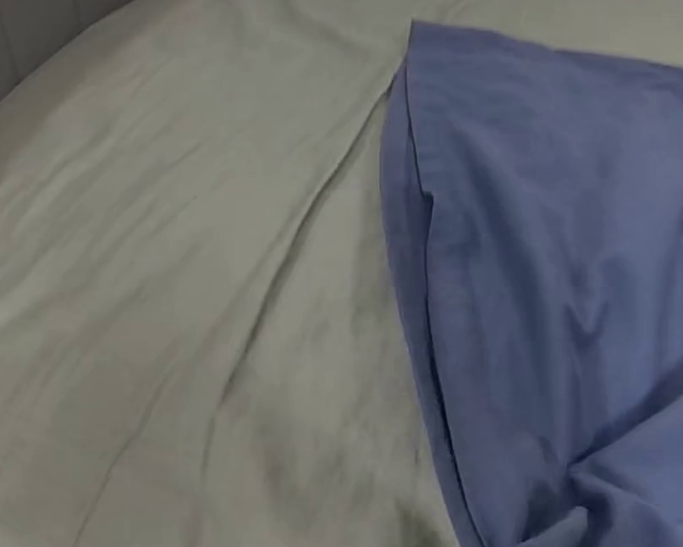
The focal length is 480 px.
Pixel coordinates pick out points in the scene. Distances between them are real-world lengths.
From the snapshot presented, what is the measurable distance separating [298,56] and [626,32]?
0.362 m

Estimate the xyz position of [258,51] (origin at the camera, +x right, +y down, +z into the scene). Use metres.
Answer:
(-0.088, -0.208, 0.435)

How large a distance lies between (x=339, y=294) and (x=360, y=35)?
31.7 centimetres

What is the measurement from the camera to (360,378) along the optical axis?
19.3 cm

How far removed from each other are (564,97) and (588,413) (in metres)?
0.247

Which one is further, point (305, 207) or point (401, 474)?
point (305, 207)

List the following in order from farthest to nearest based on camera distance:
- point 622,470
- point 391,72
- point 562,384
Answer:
point 391,72
point 562,384
point 622,470

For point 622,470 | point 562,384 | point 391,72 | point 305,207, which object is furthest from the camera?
point 391,72

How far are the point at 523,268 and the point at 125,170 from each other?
0.274 m

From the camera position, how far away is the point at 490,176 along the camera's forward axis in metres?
0.251

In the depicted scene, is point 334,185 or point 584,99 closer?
point 334,185

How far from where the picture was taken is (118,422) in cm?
19.9

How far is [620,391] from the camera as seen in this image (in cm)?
17.0

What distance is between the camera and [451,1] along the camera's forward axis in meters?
0.508

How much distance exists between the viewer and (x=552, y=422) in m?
0.163

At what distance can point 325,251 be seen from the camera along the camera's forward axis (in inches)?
9.52

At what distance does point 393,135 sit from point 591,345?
17.9cm

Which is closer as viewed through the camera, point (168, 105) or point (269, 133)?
point (269, 133)

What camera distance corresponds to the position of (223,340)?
0.711 ft

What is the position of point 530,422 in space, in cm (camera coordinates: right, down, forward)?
(7.0, 5.5, 16.4)

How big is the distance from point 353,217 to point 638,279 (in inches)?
5.84

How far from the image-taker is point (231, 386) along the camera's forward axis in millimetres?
201

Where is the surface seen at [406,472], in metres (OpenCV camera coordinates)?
(0.022, 0.072, 0.164)
